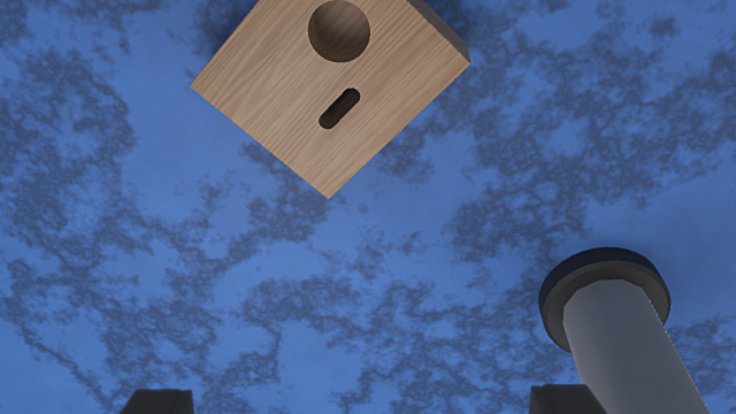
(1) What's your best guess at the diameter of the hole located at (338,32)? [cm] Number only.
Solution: 3.4
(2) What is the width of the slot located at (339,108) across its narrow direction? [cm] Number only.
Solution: 1.0
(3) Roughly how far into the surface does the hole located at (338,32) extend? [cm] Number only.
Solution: 2.6
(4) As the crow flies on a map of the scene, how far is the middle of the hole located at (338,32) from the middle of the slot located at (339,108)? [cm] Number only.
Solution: 4.4
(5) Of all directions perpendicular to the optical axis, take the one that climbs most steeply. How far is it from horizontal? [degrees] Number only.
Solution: 30
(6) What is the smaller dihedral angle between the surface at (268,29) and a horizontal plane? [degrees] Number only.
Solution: 0
